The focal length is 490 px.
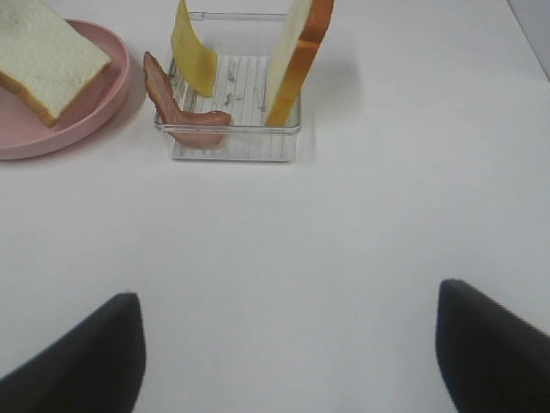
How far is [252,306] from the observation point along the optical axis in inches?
14.98

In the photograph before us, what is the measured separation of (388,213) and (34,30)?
1.289ft

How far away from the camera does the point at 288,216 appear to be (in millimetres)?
433

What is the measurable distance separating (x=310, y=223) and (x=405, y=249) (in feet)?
0.27

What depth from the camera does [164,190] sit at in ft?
1.49

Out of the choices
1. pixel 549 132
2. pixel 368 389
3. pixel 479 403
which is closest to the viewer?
pixel 479 403

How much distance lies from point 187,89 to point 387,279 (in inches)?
11.25

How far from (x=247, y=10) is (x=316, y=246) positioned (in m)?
0.37

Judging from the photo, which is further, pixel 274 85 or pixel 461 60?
pixel 461 60

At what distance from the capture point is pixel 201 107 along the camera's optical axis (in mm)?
524

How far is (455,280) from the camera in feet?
1.29

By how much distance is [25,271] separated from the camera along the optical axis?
40.3 cm

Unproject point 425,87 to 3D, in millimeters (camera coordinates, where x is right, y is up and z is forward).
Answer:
(166, 130, 539)

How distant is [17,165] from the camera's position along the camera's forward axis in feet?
1.56

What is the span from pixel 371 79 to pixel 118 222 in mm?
312

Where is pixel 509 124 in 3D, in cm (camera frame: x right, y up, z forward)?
(23.9, 8.4, 50.2)

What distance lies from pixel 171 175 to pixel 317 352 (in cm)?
21.3

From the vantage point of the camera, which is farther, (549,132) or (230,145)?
(549,132)

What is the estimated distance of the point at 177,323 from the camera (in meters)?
0.37

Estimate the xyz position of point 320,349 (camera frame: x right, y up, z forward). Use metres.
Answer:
(0.033, -0.102, 0.359)

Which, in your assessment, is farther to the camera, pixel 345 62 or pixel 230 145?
pixel 345 62

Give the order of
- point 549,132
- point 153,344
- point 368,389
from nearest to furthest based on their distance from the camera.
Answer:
point 368,389 → point 153,344 → point 549,132

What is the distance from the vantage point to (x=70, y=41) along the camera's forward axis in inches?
20.06
